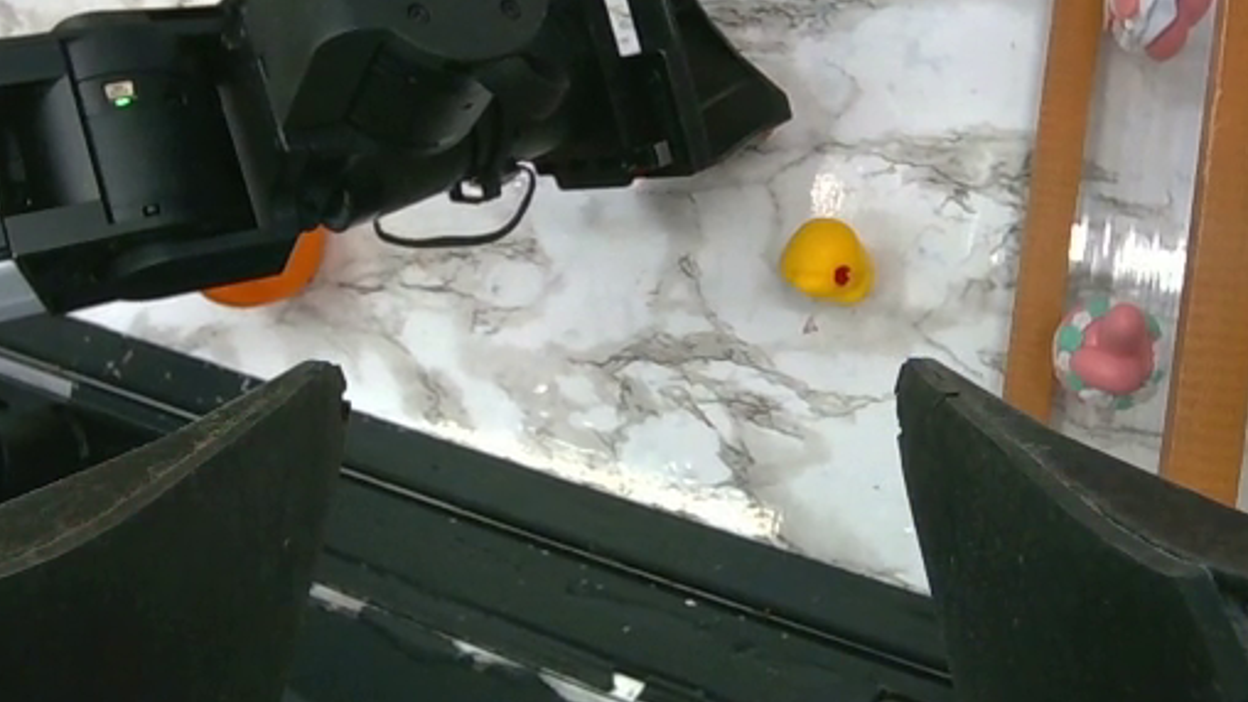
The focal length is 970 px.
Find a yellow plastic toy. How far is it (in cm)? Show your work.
Position in the image: (826, 263)
Endpoints: (789, 240), (870, 281)
Apparent size = sqrt((870 - 789)^2 + (281 - 240)^2) = 91 px
Real size ≈ 4.1 cm
Depth = focal length * real size / apparent size = 970 * 4.1 / 91 = 43.7 cm
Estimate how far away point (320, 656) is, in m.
0.536
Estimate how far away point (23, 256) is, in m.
0.249
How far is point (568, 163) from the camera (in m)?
0.398
